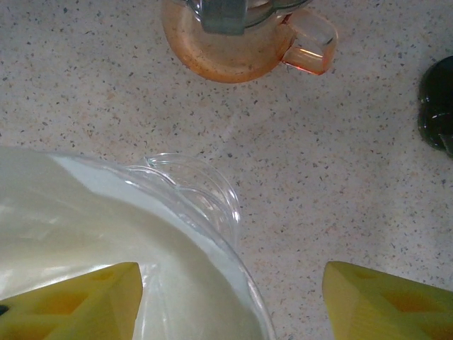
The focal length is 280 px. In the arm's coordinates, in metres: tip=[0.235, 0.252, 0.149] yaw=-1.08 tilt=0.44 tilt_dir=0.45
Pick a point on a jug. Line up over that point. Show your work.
Jug: pixel (236, 49)
Going straight down, the gripper lands at: (227, 210)
Offset right in the picture ~ 0.008 m
Offset up in the picture ~ 0.130 m
Picture right, in the arm's axes = (cos(yaw), sin(yaw)) = (cos(-1.08), sin(-1.08)) = (0.471, -0.882)
Picture up, in the arm's axes = (-sin(yaw), cos(yaw)) = (0.882, 0.471)
Move = offset right * picture right + offset up * picture up = 0.008 * (0.471, -0.882) + 0.130 * (0.882, 0.471) = (0.118, 0.054) m
Goal = tip + move = (0.235, 0.252) + (0.118, 0.054) = (0.353, 0.306) m
Distance to move = sqrt(0.118**2 + 0.054**2) = 0.130 m
Lined up to begin with (within 0.02 m)? 0.130 >= 0.02, so no
